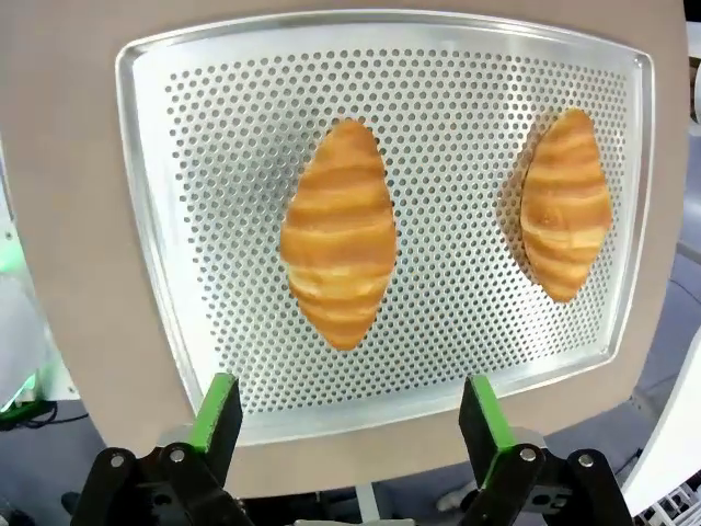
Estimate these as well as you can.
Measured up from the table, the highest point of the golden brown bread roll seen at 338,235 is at 50 mm.
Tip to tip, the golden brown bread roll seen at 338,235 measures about 111 mm.
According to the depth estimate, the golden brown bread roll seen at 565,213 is 238 mm from the camera.
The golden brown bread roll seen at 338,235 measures 67 mm across.
